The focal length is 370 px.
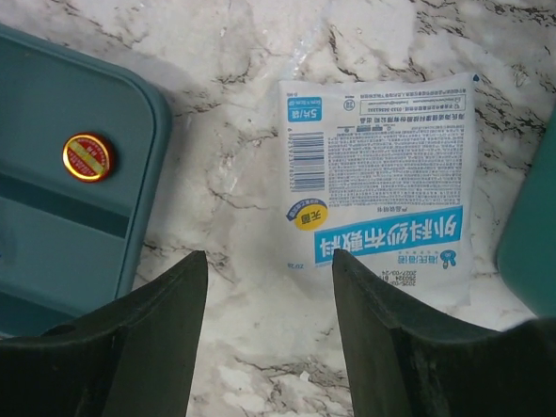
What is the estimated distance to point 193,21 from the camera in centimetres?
17.7

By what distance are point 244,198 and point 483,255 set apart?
0.134 meters

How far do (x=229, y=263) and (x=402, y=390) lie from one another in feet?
0.508

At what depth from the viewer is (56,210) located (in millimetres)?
190

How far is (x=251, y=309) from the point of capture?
0.218 metres

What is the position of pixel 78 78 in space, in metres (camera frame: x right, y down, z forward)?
(-0.100, -0.065, 0.185)

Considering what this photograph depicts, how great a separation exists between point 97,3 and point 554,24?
0.704ft

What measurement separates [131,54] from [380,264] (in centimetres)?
16.2

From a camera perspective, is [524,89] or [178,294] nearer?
[178,294]

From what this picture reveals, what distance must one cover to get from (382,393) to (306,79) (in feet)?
0.479

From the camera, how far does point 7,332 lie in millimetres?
206

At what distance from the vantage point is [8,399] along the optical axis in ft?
0.155

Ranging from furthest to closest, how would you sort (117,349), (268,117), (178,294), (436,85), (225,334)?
(225,334)
(268,117)
(436,85)
(178,294)
(117,349)

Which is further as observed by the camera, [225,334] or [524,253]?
[225,334]

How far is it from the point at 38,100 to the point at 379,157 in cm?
17.5

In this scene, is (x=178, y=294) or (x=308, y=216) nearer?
(x=178, y=294)

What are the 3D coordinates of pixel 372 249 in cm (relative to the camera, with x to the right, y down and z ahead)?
(4.7, 2.1, 18.3)

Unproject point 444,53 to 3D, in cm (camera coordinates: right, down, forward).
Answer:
(7.9, -7.4, 17.3)

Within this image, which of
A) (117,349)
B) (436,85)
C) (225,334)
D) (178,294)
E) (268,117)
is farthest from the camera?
(225,334)

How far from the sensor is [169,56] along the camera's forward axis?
0.597 ft

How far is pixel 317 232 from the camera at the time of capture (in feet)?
0.605

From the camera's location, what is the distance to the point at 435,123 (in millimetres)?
167

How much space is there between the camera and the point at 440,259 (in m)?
0.179
